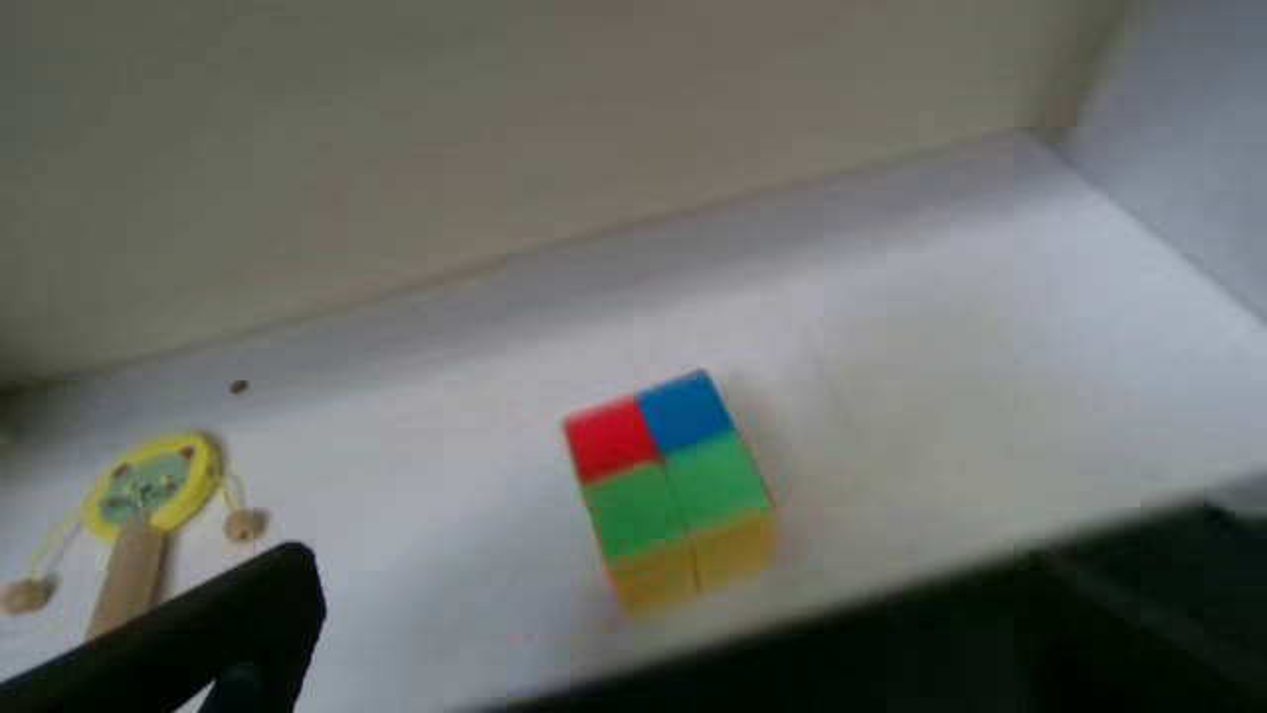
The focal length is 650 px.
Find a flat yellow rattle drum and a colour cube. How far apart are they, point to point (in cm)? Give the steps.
Flat yellow rattle drum: pixel (139, 504), depth: about 26.1 cm
Colour cube: pixel (672, 486), depth: about 19.1 cm
Difference in the image plane: about 21.2 cm
Depth difference = 26.1 - 19.1 = 7.0 cm
Straight-line distance = sqrt(difference in the image plane^2 + depth difference^2) = sqrt(21.2^2 + 7.0^2) = 22.3 cm
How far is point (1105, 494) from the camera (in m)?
0.222
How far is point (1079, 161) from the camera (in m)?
0.331
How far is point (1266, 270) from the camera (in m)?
0.255
